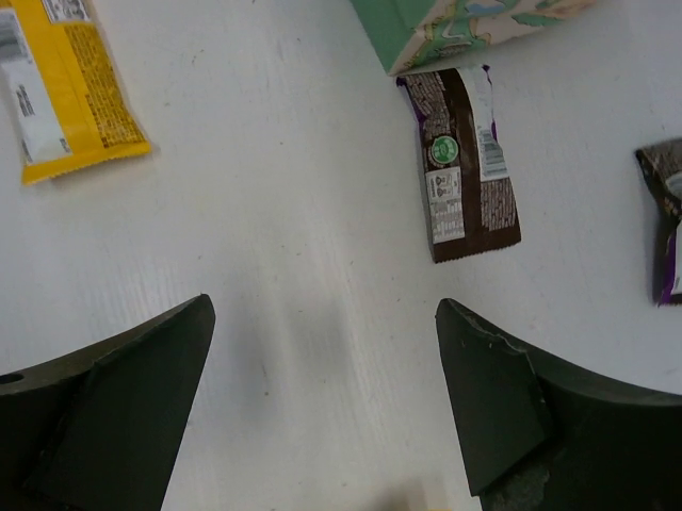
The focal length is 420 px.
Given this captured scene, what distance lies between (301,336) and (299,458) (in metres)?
0.072

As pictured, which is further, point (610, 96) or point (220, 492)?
point (610, 96)

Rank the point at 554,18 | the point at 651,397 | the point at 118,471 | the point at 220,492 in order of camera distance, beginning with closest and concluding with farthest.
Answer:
1. the point at 651,397
2. the point at 118,471
3. the point at 220,492
4. the point at 554,18

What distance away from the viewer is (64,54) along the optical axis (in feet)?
0.744

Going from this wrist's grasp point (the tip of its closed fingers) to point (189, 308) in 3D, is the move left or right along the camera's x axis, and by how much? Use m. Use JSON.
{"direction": "left", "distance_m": 0.041}

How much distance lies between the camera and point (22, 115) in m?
0.215

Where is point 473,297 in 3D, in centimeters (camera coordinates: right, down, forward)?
(8.7, 2.4, 27.5)

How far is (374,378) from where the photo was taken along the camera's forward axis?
25.9 cm

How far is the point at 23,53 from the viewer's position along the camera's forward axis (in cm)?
21.9

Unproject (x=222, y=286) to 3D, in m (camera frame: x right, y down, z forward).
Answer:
(-0.071, 0.015, 0.248)

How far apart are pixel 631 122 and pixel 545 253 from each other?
0.127 m

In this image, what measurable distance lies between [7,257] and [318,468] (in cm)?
21.4

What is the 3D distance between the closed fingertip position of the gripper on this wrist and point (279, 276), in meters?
0.110

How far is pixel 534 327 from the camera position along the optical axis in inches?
11.06

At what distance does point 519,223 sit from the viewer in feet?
0.941

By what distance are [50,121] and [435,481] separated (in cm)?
30.3

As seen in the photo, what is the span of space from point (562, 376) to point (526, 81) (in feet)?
0.920

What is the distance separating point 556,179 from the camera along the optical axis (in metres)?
0.295

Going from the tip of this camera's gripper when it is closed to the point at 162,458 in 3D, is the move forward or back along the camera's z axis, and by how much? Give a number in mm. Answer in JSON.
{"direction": "back", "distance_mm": 40}

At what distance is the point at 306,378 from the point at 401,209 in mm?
122

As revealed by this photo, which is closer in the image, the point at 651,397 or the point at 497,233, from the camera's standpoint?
the point at 651,397

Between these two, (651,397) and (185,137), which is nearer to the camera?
(651,397)

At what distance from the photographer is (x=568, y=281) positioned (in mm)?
289

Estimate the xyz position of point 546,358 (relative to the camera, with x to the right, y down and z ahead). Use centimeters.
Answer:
(4.5, 2.1, 9.2)

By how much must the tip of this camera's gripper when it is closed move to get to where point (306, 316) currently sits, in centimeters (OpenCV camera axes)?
(-1.5, 1.7, 10.6)

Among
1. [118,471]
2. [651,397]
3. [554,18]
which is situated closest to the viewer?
[651,397]

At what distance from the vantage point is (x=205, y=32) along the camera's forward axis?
260 millimetres
